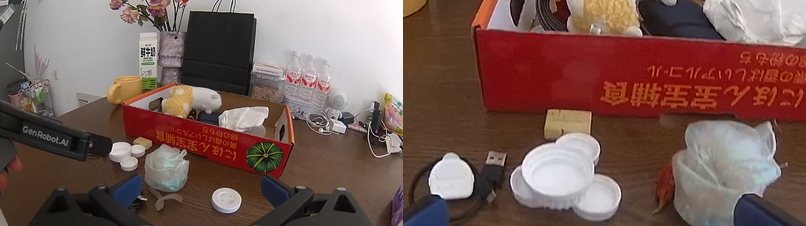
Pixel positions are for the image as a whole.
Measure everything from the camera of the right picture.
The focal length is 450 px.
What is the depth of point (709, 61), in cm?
29.6
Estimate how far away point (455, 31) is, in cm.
43.0
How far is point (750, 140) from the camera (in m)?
0.229
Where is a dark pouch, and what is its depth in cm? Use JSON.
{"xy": [678, 20], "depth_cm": 37.4}
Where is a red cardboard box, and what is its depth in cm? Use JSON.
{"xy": [684, 89], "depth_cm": 31.3}
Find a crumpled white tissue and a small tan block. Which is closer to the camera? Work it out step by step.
Crumpled white tissue: at (768, 11), depth ≈ 34.3 cm
Small tan block: at (568, 123), depth ≈ 30.6 cm
Compare the depths: 30.6 < 34.3
Answer: small tan block
